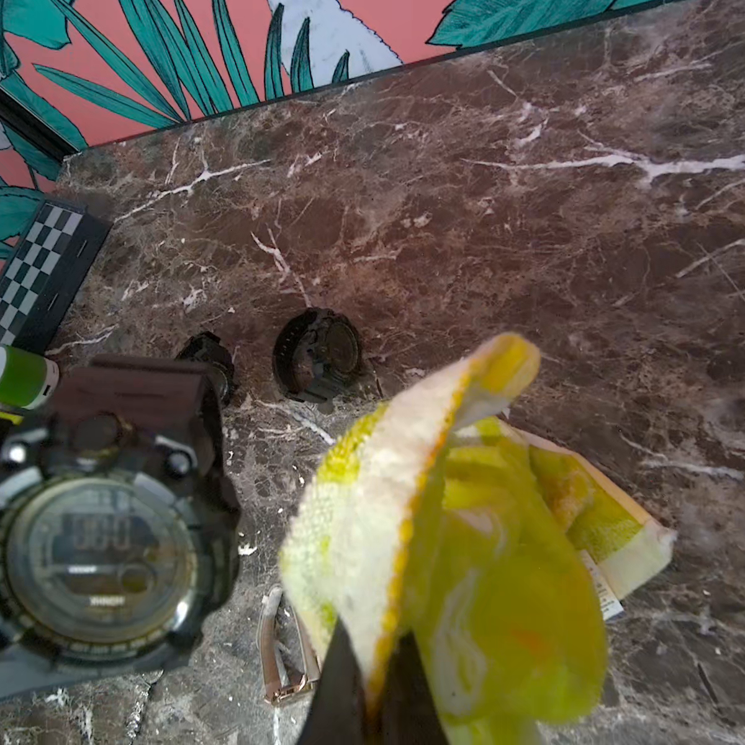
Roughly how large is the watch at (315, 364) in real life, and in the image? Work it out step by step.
Physical size ≈ 7.0 cm
Edges: (310, 402), (324, 309)
Size in the image = √((324 − 310)² + (402 − 309)²) = 94 px
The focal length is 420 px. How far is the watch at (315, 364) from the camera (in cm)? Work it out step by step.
Depth = focal length × physical size / size in the image = 420 × 7.0 / 94 = 31.3 cm
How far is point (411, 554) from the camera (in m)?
0.077
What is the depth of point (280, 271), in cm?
41.9
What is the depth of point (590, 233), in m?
0.304
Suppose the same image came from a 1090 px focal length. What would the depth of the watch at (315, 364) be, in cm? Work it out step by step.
Depth = focal length × physical size / size in the image = 1090 × 7.0 / 94 = 81.2 cm
